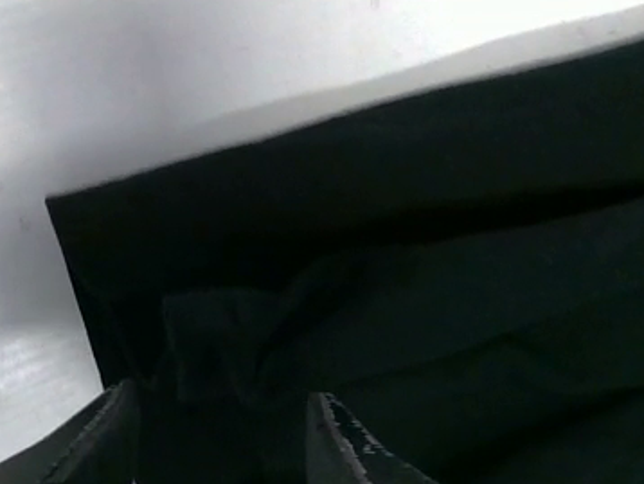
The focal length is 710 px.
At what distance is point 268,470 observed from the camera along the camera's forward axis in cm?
19.7

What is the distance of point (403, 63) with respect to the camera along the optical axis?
0.203m

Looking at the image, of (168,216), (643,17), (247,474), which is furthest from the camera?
(643,17)

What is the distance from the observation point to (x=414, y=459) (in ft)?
0.695

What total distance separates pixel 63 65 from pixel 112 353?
74 mm

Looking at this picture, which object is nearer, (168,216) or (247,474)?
(168,216)

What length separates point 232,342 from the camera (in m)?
0.171

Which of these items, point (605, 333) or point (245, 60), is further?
point (605, 333)

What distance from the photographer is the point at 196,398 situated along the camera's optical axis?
179 millimetres

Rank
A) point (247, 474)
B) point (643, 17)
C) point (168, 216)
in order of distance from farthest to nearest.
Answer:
point (643, 17), point (247, 474), point (168, 216)

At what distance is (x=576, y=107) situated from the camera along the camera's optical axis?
20.6 centimetres

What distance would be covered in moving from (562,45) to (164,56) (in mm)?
116

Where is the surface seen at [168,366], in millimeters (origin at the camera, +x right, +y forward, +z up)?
(-40, 179, -32)

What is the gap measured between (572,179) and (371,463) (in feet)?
0.428

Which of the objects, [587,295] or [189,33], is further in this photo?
[587,295]

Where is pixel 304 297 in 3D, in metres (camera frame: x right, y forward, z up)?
(-0.005, 0.179, -0.014)

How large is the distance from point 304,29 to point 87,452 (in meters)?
0.128

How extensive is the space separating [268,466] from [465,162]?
100 millimetres

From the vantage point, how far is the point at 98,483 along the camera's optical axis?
4.28 inches

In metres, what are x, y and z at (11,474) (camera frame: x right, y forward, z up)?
(-0.042, 0.089, -0.031)

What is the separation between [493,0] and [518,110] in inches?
1.26

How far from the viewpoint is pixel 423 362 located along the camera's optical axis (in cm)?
19.6

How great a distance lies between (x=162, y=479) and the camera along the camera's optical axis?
19.9 centimetres
